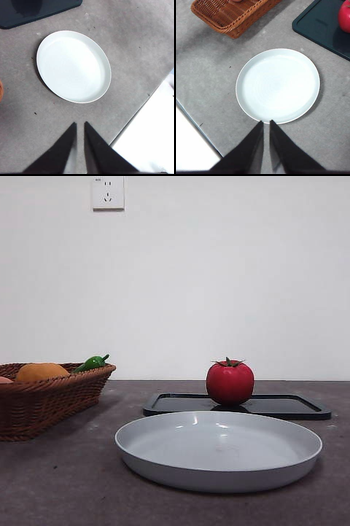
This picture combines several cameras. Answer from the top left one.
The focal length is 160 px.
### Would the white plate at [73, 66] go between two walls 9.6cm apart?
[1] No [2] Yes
[1]

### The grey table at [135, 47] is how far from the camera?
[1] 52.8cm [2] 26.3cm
[1]

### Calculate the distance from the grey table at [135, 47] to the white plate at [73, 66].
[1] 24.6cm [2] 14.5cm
[1]

